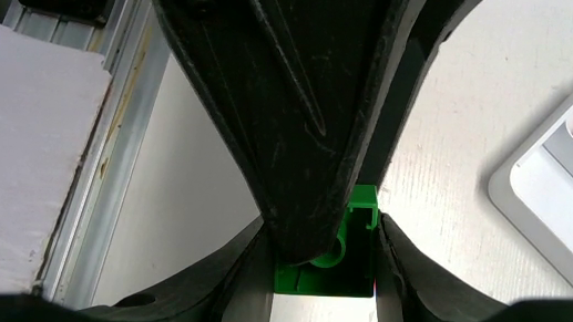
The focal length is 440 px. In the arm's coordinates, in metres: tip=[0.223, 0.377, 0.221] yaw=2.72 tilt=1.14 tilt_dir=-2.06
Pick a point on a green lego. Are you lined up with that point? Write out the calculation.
Green lego: at (343, 272)
Spot straight below the gripper: (326, 222)
Gap right in the picture ≈ 0.004 m
Gap up in the picture ≈ -0.017 m
Picture right, in the arm's axes = (cos(yaw), sin(yaw)) = (cos(2.72), sin(2.72)) = (-0.912, 0.409)
Picture up, in the arm's axes = (-sin(yaw), cos(yaw)) = (-0.409, -0.912)
Move = gap right × picture right + gap up × picture up = 0.004 × (-0.912, 0.409) + (-0.017) × (-0.409, -0.912) = (0.003, 0.017) m
New position = tip + move = (0.223, 0.377) + (0.003, 0.017) = (0.226, 0.394) m
Length of the move = √(0.003² + 0.017²) = 0.017 m
Lined up (within 0.02 m)? 0.017 < 0.02, so yes
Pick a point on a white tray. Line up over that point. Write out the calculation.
White tray: at (568, 201)
Spot straight below the gripper: (326, 222)
Gap right in the picture ≈ 0.232 m
Gap up in the picture ≈ 0.050 m
Picture right, in the arm's axes = (cos(yaw), sin(yaw)) = (cos(2.72), sin(2.72)) = (-0.912, 0.409)
Picture up, in the arm's axes = (-sin(yaw), cos(yaw)) = (-0.409, -0.912)
Move = gap right × picture right + gap up × picture up = 0.232 × (-0.912, 0.409) + 0.050 × (-0.409, -0.912) = (-0.232, 0.049) m
New position = tip + move = (0.223, 0.377) + (-0.232, 0.049) = (-0.009, 0.426) m
Length of the move = √((-0.232)² + 0.049²) = 0.237 m
Lined up before moving (within 0.02 m)? 0.237 ≥ 0.02, so no
